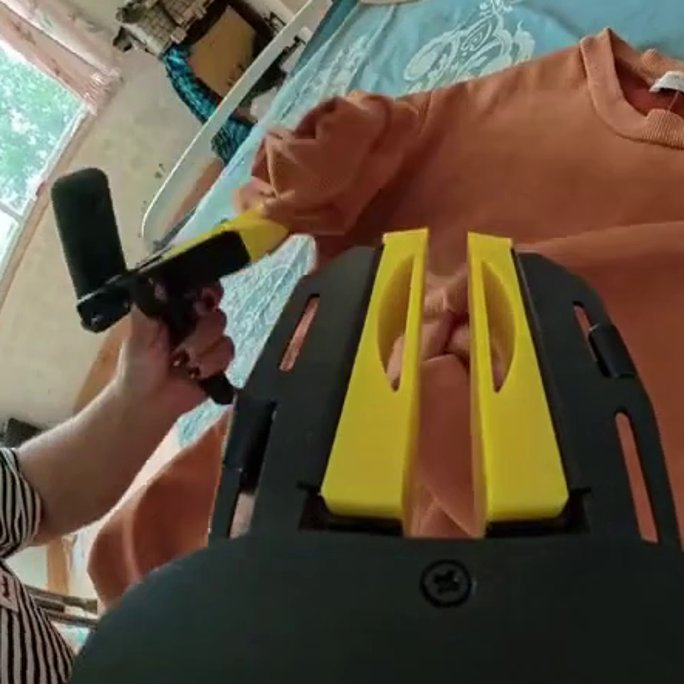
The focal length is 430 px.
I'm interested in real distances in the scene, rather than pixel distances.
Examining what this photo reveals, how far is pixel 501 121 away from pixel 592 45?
109 millimetres

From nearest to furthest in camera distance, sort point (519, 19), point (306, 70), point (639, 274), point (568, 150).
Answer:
point (639, 274)
point (568, 150)
point (519, 19)
point (306, 70)

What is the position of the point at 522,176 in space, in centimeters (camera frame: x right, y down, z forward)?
(14.0, -12.8, 30.2)

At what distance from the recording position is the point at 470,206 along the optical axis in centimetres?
33.5

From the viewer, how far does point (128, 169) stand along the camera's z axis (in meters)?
2.548

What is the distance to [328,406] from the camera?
0.079 m

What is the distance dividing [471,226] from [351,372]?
0.279 m

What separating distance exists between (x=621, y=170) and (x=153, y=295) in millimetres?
321

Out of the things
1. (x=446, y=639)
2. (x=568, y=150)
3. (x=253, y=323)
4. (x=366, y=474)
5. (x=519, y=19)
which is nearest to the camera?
(x=446, y=639)

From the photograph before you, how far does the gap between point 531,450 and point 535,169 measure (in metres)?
0.299

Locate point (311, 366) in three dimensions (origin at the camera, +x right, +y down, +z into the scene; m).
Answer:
(-0.006, 0.005, 0.086)

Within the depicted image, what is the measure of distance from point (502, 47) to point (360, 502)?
503 millimetres

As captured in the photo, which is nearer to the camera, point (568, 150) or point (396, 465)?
point (396, 465)

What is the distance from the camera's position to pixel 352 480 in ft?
0.227

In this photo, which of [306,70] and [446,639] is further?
[306,70]

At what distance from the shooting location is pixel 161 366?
31.3 cm

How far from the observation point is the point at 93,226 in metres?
0.274

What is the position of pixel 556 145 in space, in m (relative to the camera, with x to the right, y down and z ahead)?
(0.164, -0.151, 0.284)

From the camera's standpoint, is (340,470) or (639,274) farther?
(639,274)

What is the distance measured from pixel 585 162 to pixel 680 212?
8.8 centimetres

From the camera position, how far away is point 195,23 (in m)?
1.668

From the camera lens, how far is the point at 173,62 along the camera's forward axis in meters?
1.816

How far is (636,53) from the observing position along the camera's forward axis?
0.240 m
